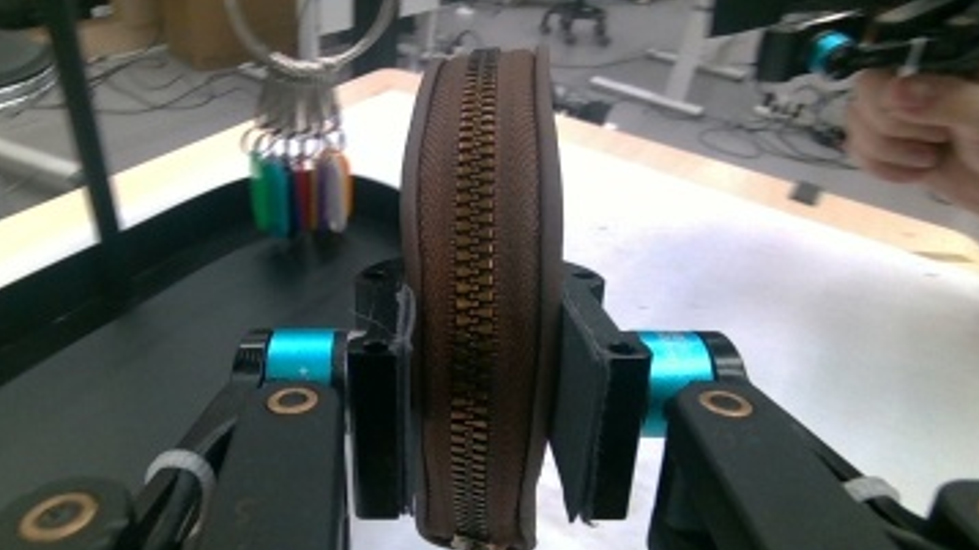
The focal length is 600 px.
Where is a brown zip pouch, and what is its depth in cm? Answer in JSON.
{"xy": [479, 176], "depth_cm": 8.9}
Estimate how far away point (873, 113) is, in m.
0.29
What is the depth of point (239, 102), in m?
2.17
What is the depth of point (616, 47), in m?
3.10
